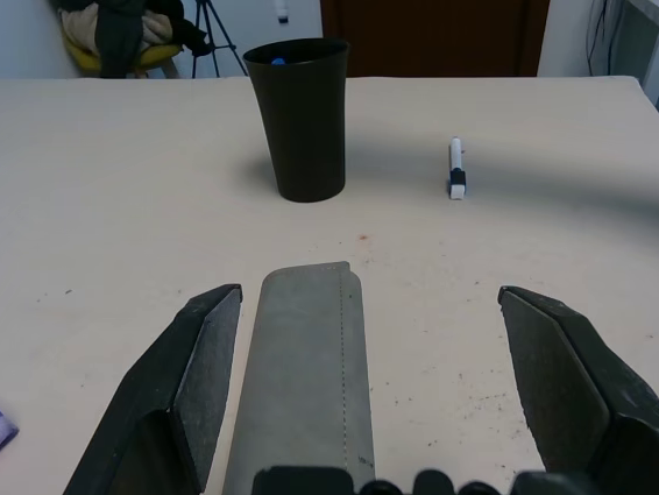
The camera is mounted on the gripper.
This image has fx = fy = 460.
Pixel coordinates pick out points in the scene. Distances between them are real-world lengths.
Prompt: I'm wondering how far pixel (225, 63) is from pixel (497, 429).
Response: 233.3 centimeters

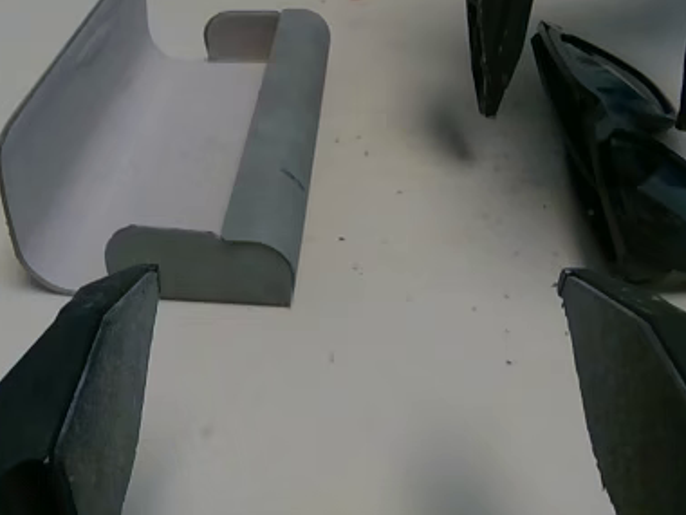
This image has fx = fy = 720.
Prompt: I'm wondering how far pixel (488, 56) is from pixel (82, 280).
Response: 14.8 centimeters

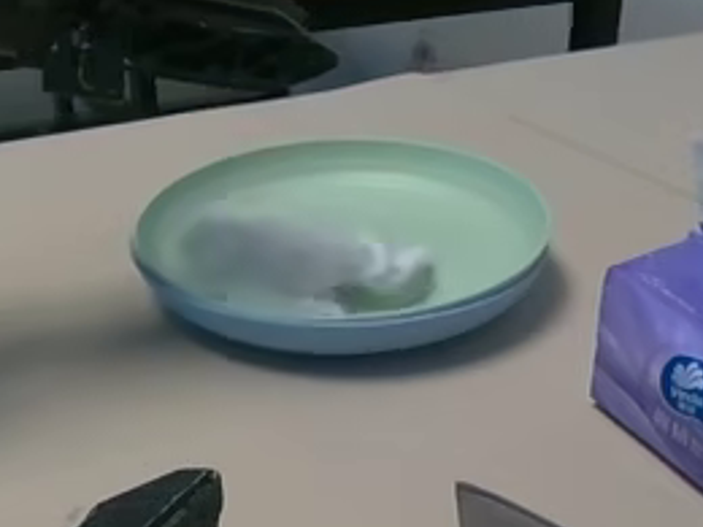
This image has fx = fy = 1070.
Prompt: I'm wondering how far pixel (404, 479) is from pixel (582, 468).
Response: 6.3 centimeters

